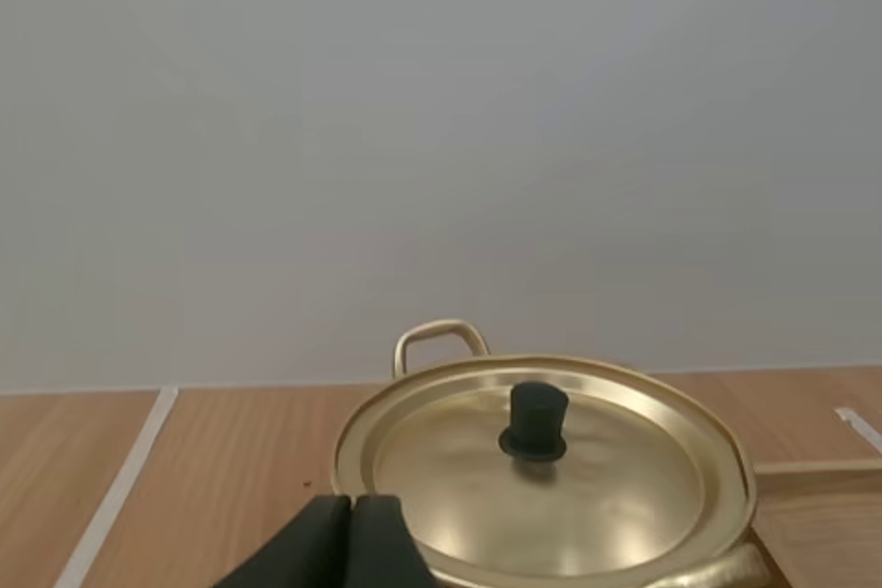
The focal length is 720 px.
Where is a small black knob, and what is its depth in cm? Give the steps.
Location: (531, 438)
Endpoints: (531, 460), (537, 383)
Span in pixels = sqrt((537 - 531)**2 + (460 - 383)**2) = 77 px
Physical span ~ 3.1 cm
Depth = focal length * physical span / span in pixels = 720 * 3.1 / 77 = 29.0 cm
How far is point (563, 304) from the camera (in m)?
0.492
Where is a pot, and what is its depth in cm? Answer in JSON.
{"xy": [579, 498], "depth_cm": 26.7}
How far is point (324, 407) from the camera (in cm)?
48.1
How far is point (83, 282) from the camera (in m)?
0.463
